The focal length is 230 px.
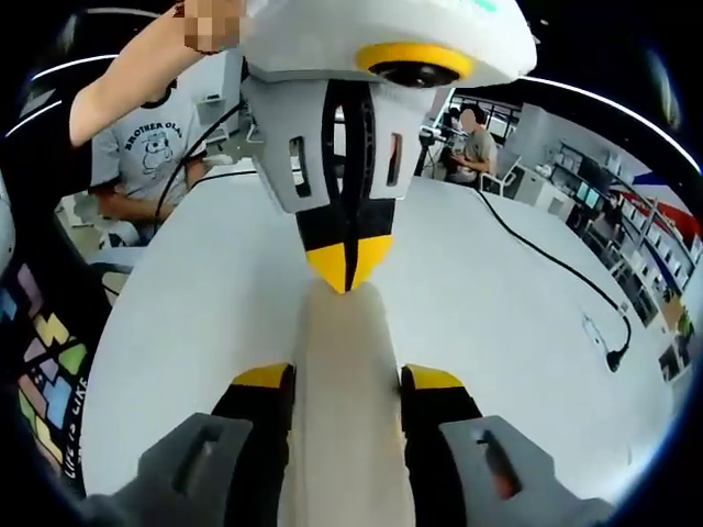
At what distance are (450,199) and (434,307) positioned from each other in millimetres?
312

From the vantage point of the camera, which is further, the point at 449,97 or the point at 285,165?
the point at 449,97

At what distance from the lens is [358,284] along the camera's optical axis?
0.152 meters

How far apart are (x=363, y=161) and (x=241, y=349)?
13.8cm

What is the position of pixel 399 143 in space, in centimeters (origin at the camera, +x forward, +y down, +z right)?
(10.0, -5.8, 2.4)

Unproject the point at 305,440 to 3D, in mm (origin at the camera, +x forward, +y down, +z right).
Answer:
(88, 88, -21)

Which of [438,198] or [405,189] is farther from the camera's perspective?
[438,198]

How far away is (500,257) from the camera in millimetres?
287

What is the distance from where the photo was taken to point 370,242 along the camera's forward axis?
0.129 m

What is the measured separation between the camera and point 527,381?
140mm

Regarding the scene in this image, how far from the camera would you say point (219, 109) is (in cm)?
207.9

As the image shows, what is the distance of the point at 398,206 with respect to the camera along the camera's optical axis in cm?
34.2

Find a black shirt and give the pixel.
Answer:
(44, 362)

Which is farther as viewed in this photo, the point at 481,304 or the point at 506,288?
the point at 506,288

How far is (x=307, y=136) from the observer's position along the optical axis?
83 millimetres

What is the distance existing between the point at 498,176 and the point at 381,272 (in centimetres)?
215.8

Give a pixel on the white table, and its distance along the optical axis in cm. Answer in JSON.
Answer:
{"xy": [495, 284], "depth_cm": 23.7}

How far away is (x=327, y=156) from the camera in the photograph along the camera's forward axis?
93mm

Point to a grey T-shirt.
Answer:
[148,155]

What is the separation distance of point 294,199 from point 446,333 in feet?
0.516
